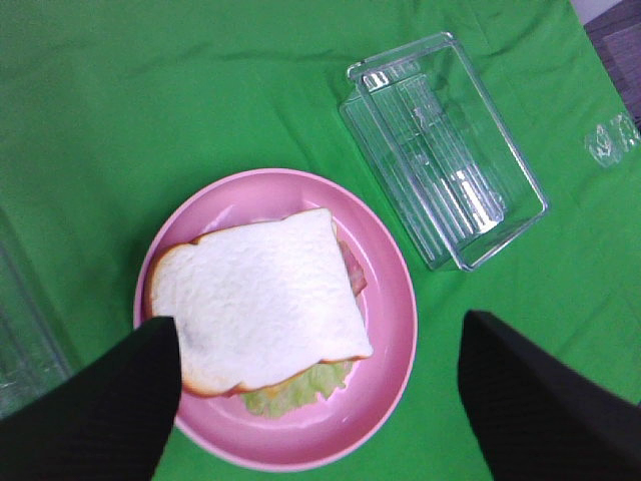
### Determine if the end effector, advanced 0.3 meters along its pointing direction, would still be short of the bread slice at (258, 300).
No

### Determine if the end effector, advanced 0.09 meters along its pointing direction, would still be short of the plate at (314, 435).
Yes

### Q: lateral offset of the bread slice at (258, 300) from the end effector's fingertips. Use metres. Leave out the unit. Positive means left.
0.035

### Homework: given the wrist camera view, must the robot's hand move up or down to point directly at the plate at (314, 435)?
down

